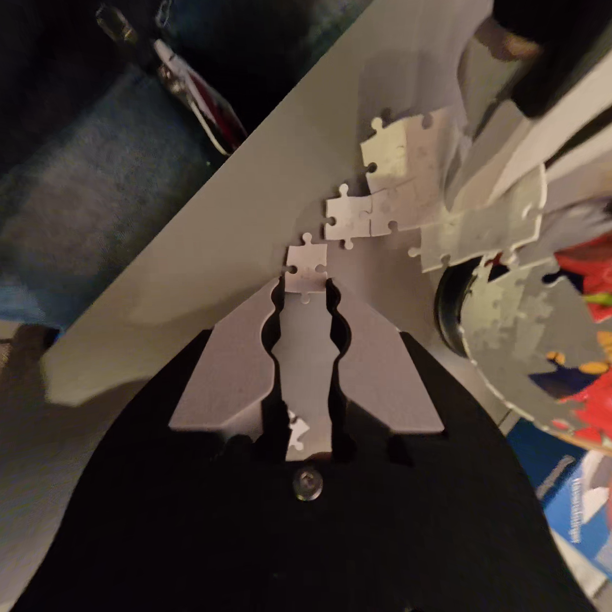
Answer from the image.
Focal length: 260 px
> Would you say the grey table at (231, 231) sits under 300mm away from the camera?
yes
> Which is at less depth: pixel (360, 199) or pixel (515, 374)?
pixel (515, 374)
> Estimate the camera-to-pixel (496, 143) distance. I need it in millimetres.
100mm
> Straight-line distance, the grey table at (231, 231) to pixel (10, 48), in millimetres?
107mm
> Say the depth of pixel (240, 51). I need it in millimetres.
214mm
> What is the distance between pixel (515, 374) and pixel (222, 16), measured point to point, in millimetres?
305mm
